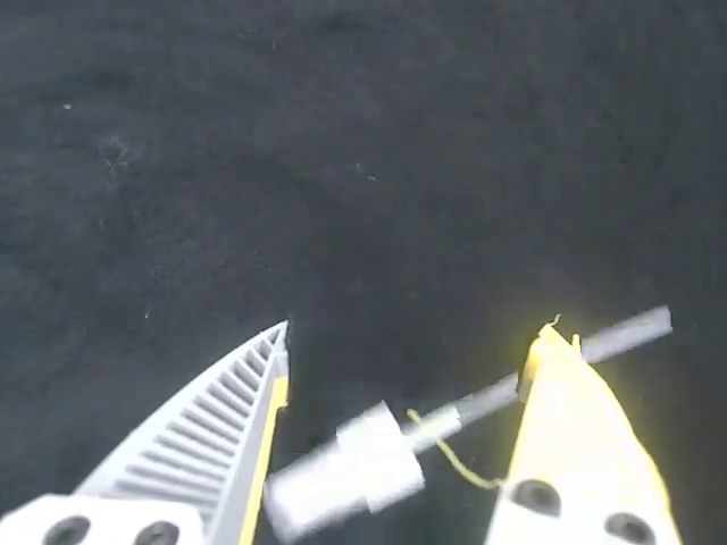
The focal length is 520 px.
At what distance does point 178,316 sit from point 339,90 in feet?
0.26

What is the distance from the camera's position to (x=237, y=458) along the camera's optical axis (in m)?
0.09

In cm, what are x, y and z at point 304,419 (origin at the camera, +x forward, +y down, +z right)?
(15.2, 4.5, -1.3)

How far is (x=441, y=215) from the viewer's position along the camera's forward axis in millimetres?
160

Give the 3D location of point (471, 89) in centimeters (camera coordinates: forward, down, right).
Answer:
(16.0, -5.5, 3.7)

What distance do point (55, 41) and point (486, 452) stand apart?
170 millimetres

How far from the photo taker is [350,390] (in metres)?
0.15

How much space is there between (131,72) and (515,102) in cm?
11.3

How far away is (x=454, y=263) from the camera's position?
16.1 centimetres

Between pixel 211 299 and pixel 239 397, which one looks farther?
pixel 211 299

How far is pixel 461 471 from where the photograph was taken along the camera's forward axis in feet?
0.54

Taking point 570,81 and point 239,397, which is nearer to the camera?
point 239,397

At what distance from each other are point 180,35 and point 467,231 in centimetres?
10.0

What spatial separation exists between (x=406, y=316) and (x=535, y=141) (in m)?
0.07

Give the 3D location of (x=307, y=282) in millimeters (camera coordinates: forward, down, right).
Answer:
(151, 5, -13)

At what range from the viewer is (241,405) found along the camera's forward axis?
0.10 meters

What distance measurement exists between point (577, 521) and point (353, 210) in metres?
0.10

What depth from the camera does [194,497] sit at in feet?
0.27

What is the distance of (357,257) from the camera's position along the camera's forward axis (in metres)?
0.15

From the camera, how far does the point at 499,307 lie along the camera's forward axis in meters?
0.17
